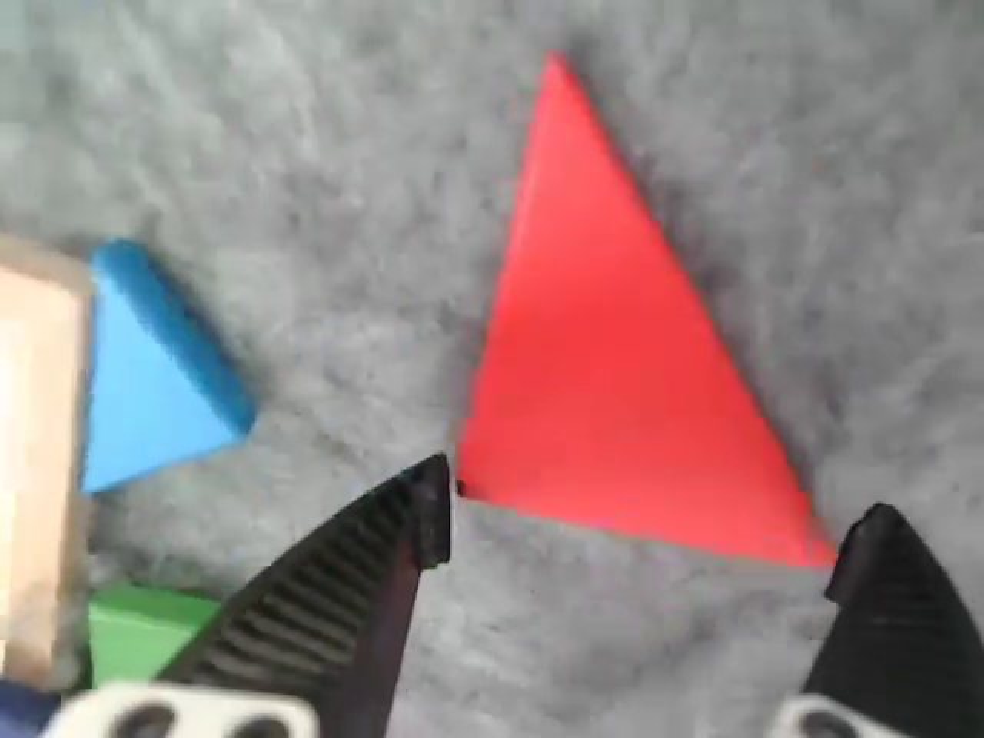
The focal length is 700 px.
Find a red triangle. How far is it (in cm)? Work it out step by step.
Pixel: (623, 354)
Edges: (460, 440), (701, 304)
Apparent span = √((701 − 460)² + (440 − 304)²) = 277 px
Actual span ≈ 4.2 cm
Depth = focal length × actual span ÷ apparent span = 700 × 4.2 ÷ 277 = 10.6 cm
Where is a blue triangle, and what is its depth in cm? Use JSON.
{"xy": [146, 371], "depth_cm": 10.5}
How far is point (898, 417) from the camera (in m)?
0.110
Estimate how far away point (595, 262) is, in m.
0.096
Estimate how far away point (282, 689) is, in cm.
7.7
